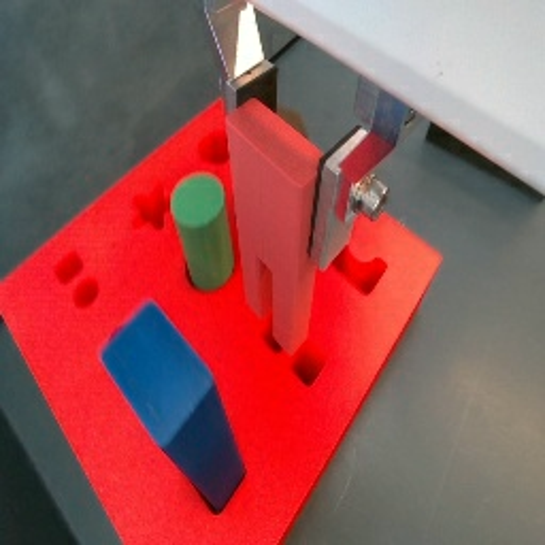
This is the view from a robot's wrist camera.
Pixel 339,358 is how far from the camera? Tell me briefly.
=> The camera sees pixel 339,358 at a depth of 8.1 inches.
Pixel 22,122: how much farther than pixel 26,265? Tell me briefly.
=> Relative to pixel 26,265, pixel 22,122 is further back by 1.6 inches.
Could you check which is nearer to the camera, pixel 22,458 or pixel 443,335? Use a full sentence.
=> In the depth comparison of pixel 22,458 and pixel 443,335, the closer one is pixel 22,458.
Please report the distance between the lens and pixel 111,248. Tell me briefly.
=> Pixel 111,248 lies at roughly 9.8 inches from the camera.
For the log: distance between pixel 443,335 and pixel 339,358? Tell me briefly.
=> The 3D distance between pixel 443,335 and pixel 339,358 comes to 4.4 inches.
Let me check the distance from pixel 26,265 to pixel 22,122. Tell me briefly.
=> The 3D distance between pixel 26,265 and pixel 22,122 comes to 4.3 inches.
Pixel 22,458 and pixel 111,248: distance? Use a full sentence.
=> The actual distance between pixel 22,458 and pixel 111,248 is close to 4.9 inches.
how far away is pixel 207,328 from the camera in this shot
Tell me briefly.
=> The camera depth at pixel 207,328 is 8.6 inches.
